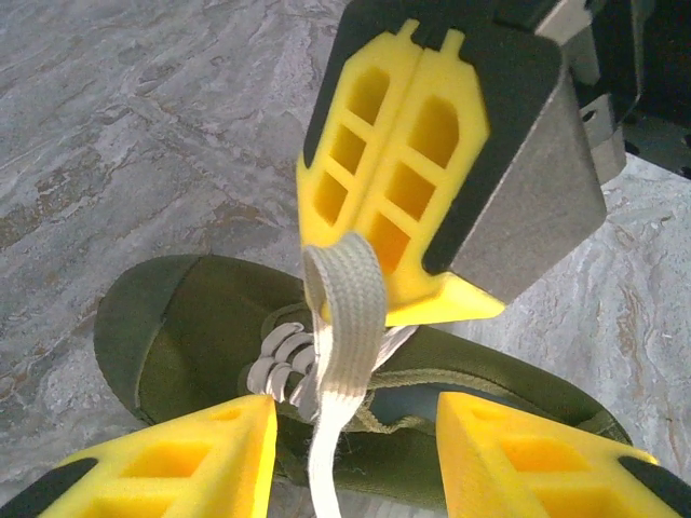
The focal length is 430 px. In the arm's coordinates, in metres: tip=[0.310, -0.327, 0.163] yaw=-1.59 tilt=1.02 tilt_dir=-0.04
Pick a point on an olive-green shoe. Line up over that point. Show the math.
Olive-green shoe: pixel (184, 335)
Spot straight below the gripper: (356, 419)
Error right in the picture ~ -0.082 m
Error up in the picture ~ 0.062 m
Picture right, in the arm's axes = (cos(yaw), sin(yaw)) = (cos(-1.59), sin(-1.59)) = (-0.019, -1.000)
Picture up, in the arm's axes = (-sin(yaw), cos(yaw)) = (1.000, -0.019)
Move = error right * picture right + error up * picture up = -0.082 * (-0.019, -1.000) + 0.062 * (1.000, -0.019) = (0.064, 0.081) m
New position = tip + move = (0.310, -0.327) + (0.064, 0.081) = (0.374, -0.246) m
Distance to move = sqrt(0.064**2 + 0.081**2) = 0.103 m
Lined up before moving (within 0.02 m)? 0.103 >= 0.02, so no
